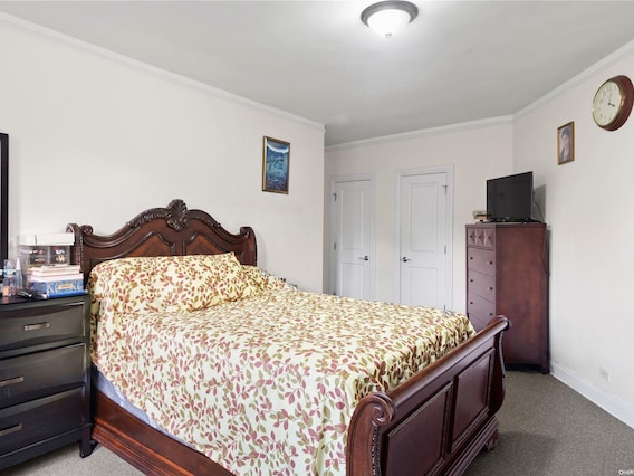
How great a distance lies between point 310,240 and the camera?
15.4 feet

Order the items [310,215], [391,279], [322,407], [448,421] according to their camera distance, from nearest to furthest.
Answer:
1. [322,407]
2. [448,421]
3. [310,215]
4. [391,279]

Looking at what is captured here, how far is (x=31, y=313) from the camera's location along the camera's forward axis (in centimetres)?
206

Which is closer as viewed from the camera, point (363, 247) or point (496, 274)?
point (496, 274)

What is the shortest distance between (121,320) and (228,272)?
86 cm

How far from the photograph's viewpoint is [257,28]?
255 cm

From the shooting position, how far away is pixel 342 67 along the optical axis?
317 centimetres

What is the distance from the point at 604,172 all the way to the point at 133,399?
3.57 meters

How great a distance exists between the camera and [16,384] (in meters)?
1.99

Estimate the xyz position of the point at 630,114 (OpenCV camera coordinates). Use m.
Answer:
(2.14, -0.84, 2.86)

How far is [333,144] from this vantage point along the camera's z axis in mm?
6038

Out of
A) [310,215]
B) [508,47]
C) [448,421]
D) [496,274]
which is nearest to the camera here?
[448,421]

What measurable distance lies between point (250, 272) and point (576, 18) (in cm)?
281

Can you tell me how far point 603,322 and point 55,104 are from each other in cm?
419

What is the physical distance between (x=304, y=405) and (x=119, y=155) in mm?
2361

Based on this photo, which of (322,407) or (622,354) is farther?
(622,354)

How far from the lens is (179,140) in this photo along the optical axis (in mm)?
3338

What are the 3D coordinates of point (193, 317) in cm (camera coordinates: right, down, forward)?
(-72, 47, 234)

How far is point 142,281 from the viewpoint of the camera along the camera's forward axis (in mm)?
2536

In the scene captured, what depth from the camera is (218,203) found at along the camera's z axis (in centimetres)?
368

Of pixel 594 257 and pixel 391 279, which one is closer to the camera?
pixel 594 257

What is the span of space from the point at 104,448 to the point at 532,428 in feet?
8.87

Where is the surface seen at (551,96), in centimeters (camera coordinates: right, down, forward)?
(215, -129, 380)
